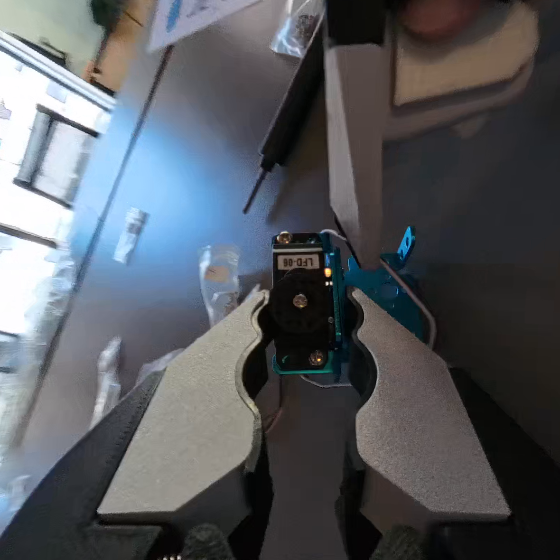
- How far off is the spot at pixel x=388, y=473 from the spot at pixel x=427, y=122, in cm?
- Straight line: 10.0 cm.
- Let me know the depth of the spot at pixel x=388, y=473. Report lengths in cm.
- It's 6.4 cm away.
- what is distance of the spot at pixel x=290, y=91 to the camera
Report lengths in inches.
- It's roughly 10.3 in from the lens.
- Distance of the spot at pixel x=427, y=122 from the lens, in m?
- It's roughly 0.117 m from the lens.
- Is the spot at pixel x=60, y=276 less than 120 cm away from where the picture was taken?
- Yes
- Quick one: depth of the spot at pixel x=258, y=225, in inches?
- About 10.7 in from the camera.
